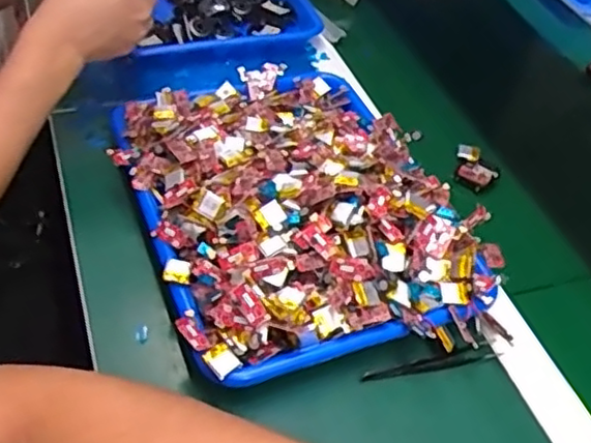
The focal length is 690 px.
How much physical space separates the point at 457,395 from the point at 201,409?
0.210 meters

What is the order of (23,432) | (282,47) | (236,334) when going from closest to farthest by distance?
(23,432) → (236,334) → (282,47)

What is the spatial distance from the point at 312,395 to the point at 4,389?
21.1 centimetres

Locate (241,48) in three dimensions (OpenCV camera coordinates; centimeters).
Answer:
(-6.1, -19.6, 78.2)

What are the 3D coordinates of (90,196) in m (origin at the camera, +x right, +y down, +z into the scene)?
(-0.192, -0.024, 0.649)

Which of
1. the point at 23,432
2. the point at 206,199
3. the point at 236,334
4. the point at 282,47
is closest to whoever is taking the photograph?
the point at 23,432

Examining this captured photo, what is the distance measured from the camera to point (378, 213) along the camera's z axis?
529 millimetres

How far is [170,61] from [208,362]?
40.2cm

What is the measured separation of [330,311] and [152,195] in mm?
184

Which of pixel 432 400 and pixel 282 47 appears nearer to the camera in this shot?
pixel 432 400

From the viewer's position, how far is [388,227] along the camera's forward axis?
0.530m

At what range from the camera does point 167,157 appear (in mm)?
586

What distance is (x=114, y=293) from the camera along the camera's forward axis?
0.598 metres

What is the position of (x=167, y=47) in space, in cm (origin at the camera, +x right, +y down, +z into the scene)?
(-13.9, -18.8, 74.9)

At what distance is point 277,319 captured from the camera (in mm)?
482

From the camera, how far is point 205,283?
51.5 centimetres

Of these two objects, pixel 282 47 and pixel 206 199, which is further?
pixel 282 47

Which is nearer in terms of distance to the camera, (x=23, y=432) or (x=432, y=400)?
(x=23, y=432)

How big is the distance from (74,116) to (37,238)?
0.156 m

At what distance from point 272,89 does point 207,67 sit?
0.109 m

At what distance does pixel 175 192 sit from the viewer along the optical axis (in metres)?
0.558

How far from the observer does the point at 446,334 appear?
51.7 centimetres

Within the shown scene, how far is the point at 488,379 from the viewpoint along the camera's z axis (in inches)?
20.98
